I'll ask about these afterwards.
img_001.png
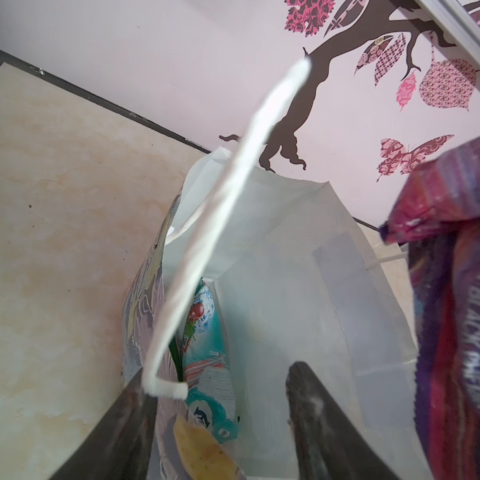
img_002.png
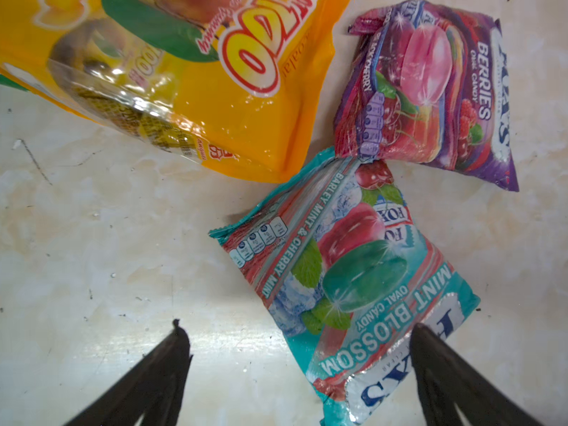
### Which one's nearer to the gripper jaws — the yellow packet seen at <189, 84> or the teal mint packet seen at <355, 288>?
the teal mint packet

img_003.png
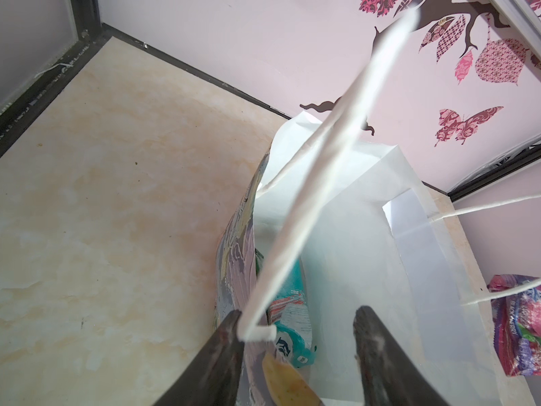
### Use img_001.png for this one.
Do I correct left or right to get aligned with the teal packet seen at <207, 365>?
left

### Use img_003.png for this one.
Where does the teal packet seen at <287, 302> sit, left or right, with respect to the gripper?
left

